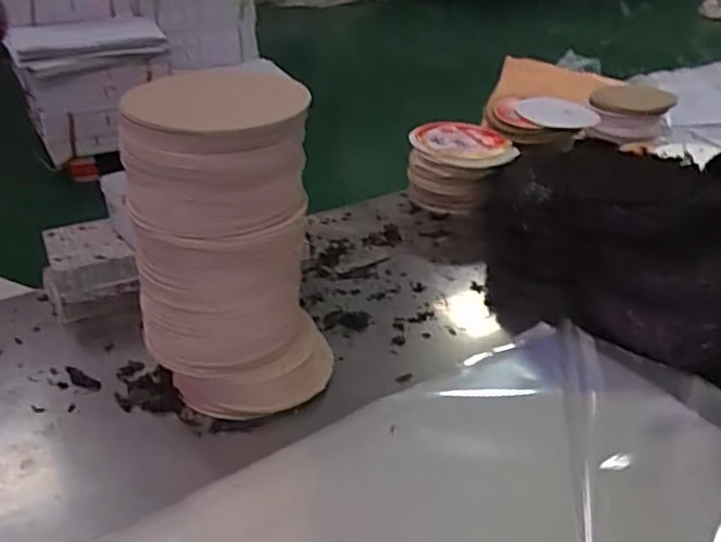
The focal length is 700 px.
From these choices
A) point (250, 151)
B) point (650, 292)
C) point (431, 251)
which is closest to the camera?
point (250, 151)

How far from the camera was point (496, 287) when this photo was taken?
995 mm

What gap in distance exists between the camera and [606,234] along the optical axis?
2.712 feet

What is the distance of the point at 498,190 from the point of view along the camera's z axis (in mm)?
1052

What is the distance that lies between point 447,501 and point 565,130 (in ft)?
2.212

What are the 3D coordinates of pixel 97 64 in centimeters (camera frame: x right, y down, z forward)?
(-91.1, -71.6, 241.3)

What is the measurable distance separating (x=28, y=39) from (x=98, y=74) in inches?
11.58

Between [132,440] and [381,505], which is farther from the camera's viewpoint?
[132,440]

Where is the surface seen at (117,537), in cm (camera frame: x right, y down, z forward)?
(-20.8, 22.8, 59.7)

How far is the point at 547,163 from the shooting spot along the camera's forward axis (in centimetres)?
95.1

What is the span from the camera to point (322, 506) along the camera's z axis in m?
0.610

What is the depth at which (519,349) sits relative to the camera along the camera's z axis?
0.793 metres

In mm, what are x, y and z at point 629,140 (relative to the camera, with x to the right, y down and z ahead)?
(484, -234, 1252)

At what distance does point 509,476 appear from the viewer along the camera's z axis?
621 mm

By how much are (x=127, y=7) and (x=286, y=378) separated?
222.5cm

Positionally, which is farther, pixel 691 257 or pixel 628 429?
pixel 691 257

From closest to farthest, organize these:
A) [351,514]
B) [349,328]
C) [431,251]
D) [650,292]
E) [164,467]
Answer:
[351,514], [164,467], [650,292], [349,328], [431,251]

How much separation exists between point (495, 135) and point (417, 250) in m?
0.255

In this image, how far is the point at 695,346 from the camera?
0.746m

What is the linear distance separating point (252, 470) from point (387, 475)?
0.124 metres

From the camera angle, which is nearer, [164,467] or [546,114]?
[164,467]

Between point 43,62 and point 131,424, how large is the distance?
79.74 inches

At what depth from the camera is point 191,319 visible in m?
0.647
